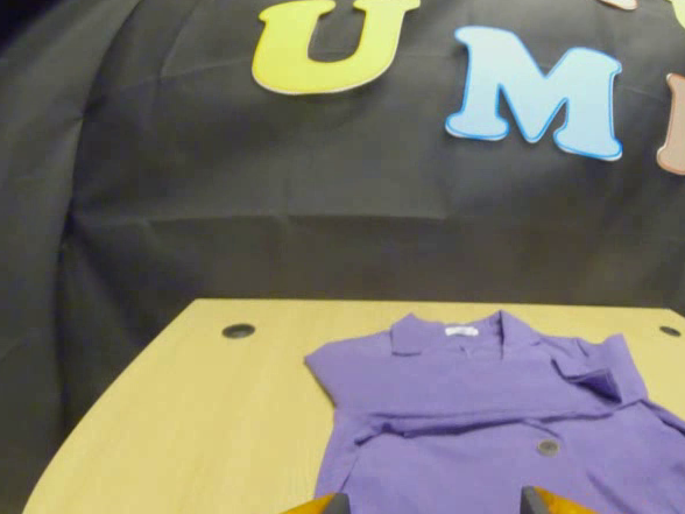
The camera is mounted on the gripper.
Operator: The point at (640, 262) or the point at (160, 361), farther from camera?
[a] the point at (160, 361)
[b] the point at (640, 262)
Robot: b
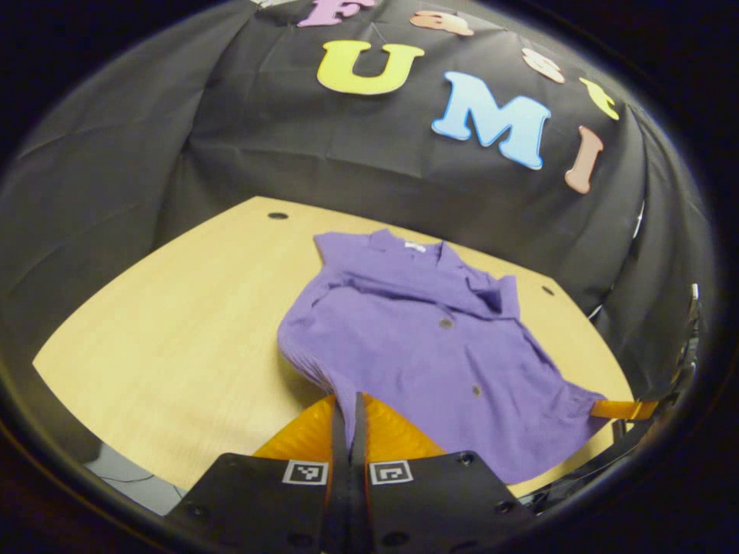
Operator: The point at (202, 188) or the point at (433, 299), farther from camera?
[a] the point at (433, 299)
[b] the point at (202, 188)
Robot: b
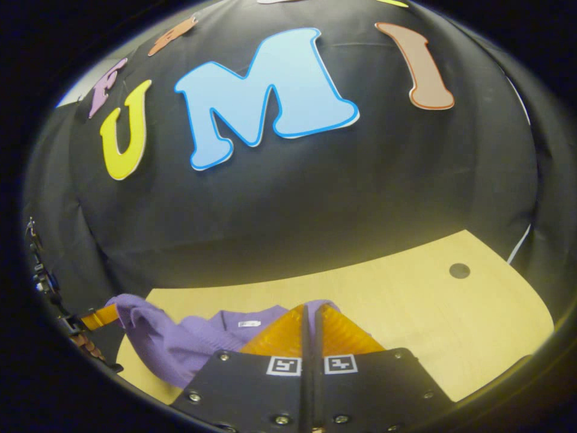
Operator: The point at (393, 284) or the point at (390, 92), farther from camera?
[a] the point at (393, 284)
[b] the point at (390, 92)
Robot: a
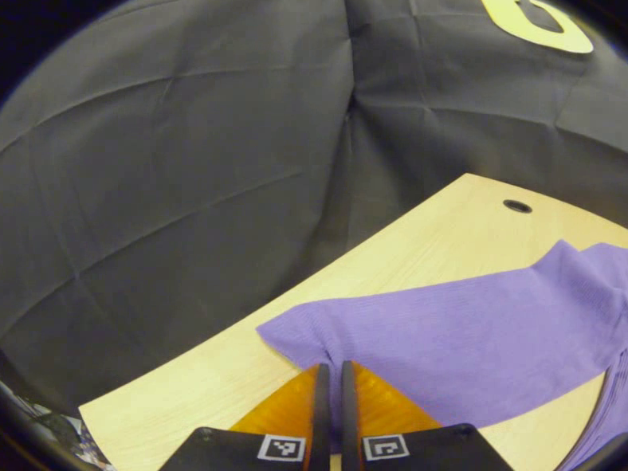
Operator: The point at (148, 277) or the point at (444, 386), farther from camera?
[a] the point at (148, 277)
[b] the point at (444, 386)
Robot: a
